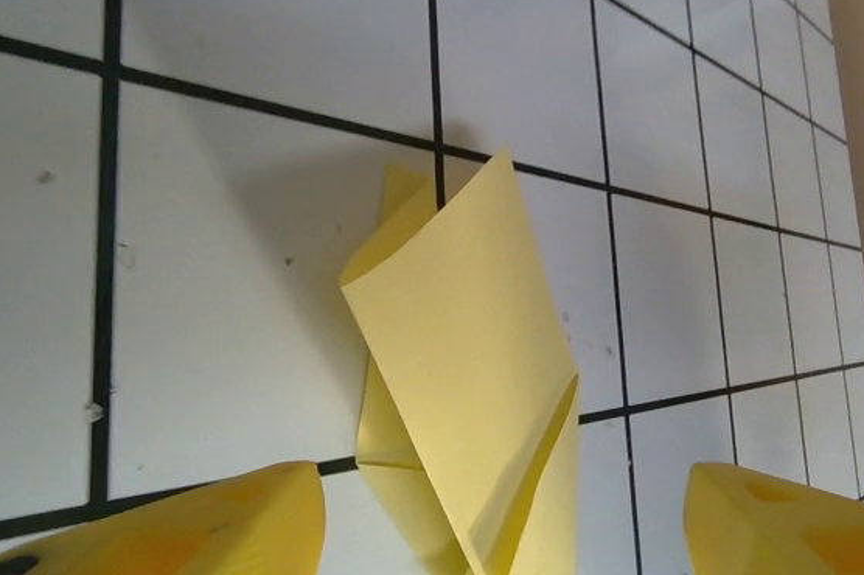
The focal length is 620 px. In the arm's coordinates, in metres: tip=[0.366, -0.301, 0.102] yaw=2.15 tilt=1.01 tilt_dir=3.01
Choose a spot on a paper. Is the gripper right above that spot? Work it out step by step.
Paper: at (470, 412)
Where the gripper would land: (247, 460)
Error right in the image ≈ 0.056 m
Error up in the image ≈ 0.012 m
Image right, in the arm's axes = (cos(yaw), sin(yaw)) = (cos(2.15), sin(2.15)) = (-0.547, 0.837)
Image up, in the arm's axes = (-sin(yaw), cos(yaw)) = (-0.837, -0.547)
Move = error right · image right + error up · image up = 0.056 · (-0.547, 0.837) + 0.012 · (-0.837, -0.547) = (-0.041, 0.040) m
Target = tip + move = (0.366, -0.301) + (-0.041, 0.040) = (0.325, -0.261) m
Distance to move = √((-0.041)² + 0.040²) = 0.057 m
Lined up (within 0.02 m)? 0.057 ≥ 0.02, so no
